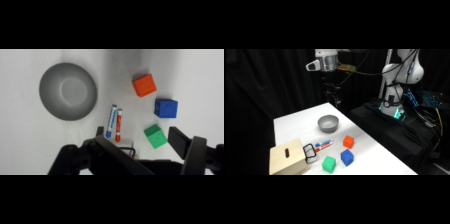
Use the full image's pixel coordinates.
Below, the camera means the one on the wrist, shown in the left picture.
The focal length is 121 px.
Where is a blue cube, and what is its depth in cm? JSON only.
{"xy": [165, 107], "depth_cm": 38.1}
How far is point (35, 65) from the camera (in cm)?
40.3
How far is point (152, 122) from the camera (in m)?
0.448
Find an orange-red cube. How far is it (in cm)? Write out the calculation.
Pixel: (144, 85)
Opposite edges: (135, 90), (153, 81)
Span in pixels = sqrt((153 - 135)**2 + (90 - 81)**2) = 20 px
Physical span ~ 5.9 cm
Distance from the camera = focal length * physical span / span in pixels = 121 * 5.9 / 20 = 35.7 cm
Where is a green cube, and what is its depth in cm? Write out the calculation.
Pixel: (155, 136)
Opposite edges: (150, 126), (161, 145)
Span in pixels = sqrt((161 - 150)**2 + (145 - 126)**2) = 22 px
Physical span ~ 7.4 cm
Distance from the camera = focal length * physical span / span in pixels = 121 * 7.4 / 22 = 40.7 cm
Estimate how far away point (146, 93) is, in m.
0.375
